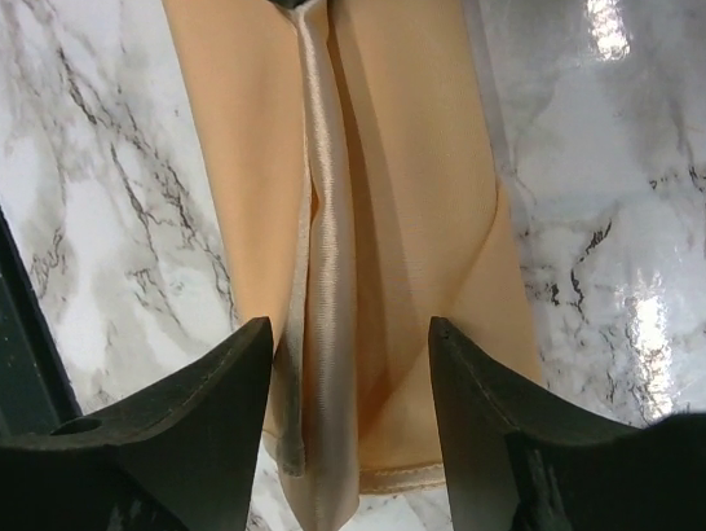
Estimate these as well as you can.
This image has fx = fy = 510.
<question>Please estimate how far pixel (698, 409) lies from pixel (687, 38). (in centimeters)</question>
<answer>Roughly 10.8 cm.</answer>
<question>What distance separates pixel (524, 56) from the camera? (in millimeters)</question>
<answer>It's about 138 mm away.</answer>
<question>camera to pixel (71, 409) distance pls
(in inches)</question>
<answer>Looks like 10.3 in.</answer>
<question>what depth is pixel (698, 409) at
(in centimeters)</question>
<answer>I'd estimate 15.1 cm.</answer>
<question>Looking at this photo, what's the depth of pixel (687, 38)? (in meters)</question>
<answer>Its depth is about 0.123 m.</answer>
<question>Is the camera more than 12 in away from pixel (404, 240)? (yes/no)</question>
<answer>no</answer>
